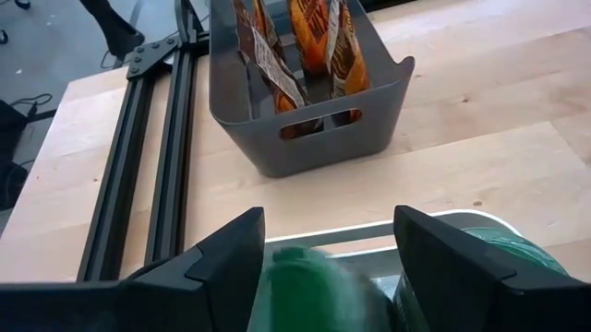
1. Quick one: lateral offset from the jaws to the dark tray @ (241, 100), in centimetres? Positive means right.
-6.8
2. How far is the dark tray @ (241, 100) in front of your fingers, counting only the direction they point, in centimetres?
20.9
